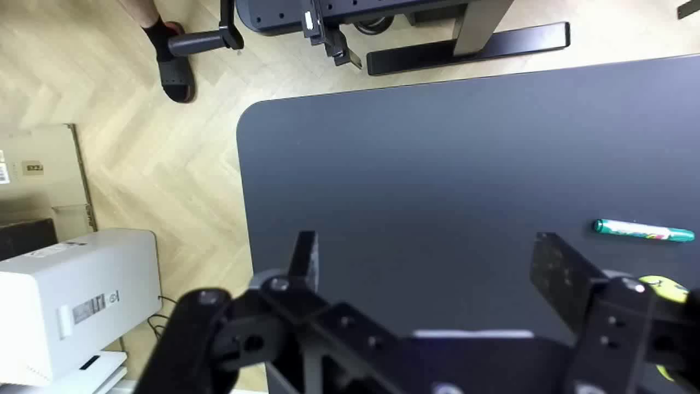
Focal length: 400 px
Find the depth of point (620, 85). Answer: 53 cm.
Find the depth of point (407, 352). Answer: 8 cm.
Find the depth of point (270, 297). Answer: 11 cm.
Find the depth of point (510, 190). Answer: 58 cm.
Find the depth of point (132, 231). Answer: 157 cm.
Find the depth of point (486, 17). Answer: 76 cm.
